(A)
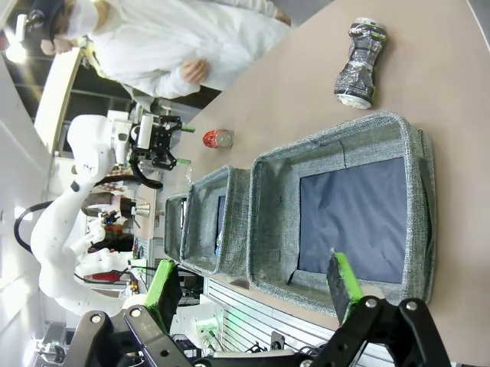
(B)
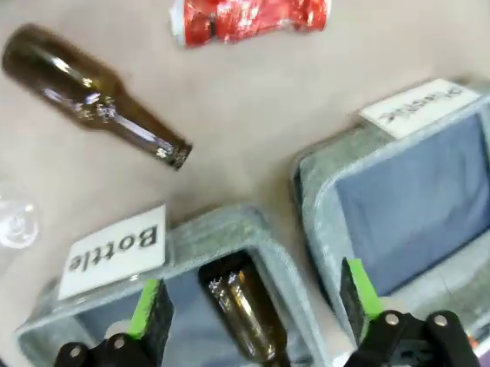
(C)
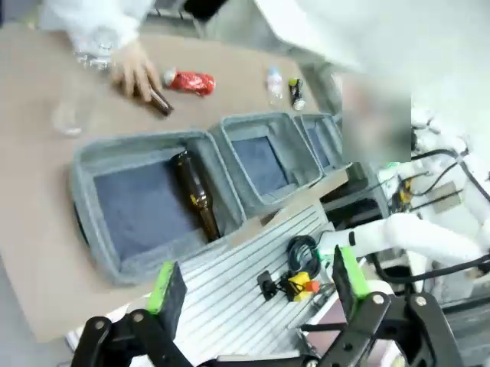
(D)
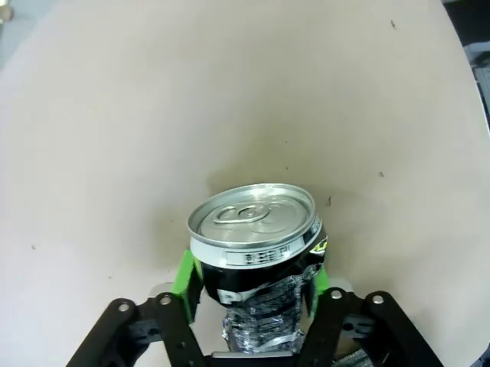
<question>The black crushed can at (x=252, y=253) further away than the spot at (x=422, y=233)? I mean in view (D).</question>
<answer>No.</answer>
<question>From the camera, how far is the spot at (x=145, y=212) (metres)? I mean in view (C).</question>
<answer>0.489m.</answer>
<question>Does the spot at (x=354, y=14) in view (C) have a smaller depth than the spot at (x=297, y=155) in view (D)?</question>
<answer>No.</answer>
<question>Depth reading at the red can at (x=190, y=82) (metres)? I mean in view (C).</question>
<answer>0.623m.</answer>
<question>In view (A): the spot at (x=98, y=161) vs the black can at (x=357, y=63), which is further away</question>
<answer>The spot at (x=98, y=161).</answer>
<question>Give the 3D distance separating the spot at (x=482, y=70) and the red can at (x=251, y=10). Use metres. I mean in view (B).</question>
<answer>0.304m.</answer>
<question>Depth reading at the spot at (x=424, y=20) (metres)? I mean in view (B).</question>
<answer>0.277m.</answer>
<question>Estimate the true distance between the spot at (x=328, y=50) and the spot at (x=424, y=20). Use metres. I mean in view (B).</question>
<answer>0.132m.</answer>
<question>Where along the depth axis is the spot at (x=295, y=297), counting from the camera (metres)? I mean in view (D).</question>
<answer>0.111m.</answer>
